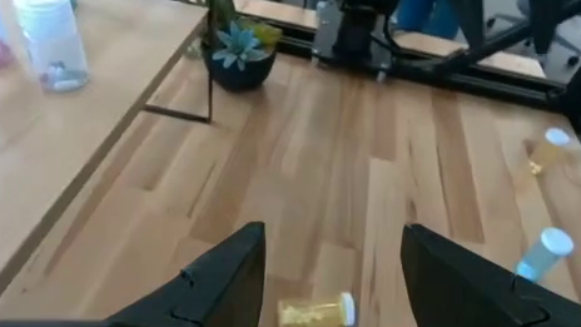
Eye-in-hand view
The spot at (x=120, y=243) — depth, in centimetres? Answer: 38.2 centimetres
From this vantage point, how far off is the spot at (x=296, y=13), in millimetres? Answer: 776 millimetres
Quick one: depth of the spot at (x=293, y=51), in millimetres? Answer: 671 millimetres
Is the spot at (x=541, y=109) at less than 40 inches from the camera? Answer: yes
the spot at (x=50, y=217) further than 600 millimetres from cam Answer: no
